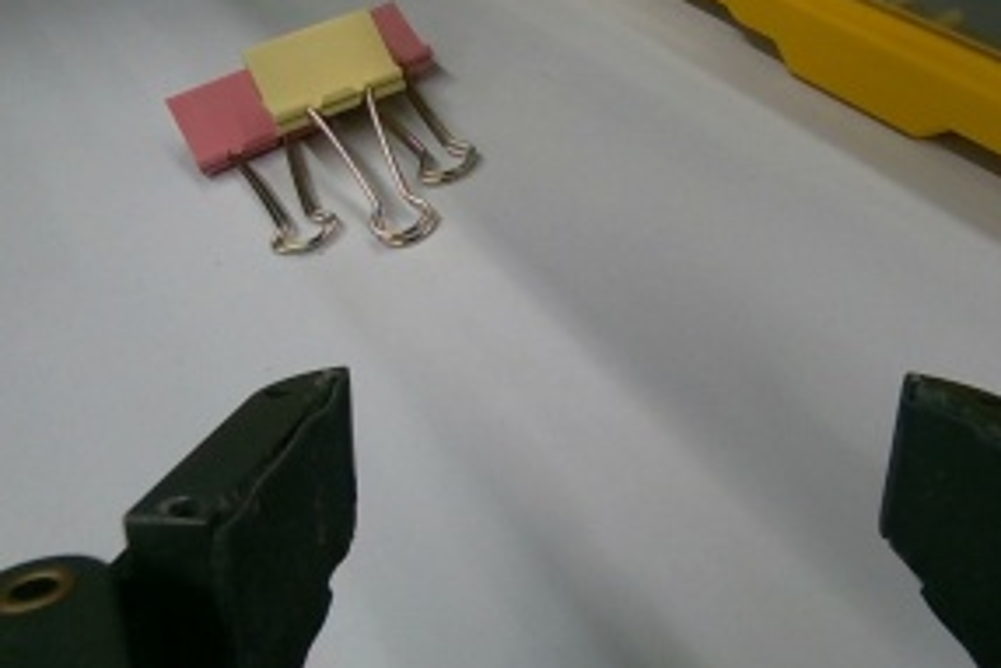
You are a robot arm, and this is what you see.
How long is the yellow clip at (316,68) in actual size? A rough figure will do.
4 centimeters.
How wide must the gripper open to fit around the yellow clip at (316,68)? A rough figure will do.
3 centimeters.
Please report the distance between the lens and the yellow clip at (316,68). A rough figure will do.
23 centimeters.
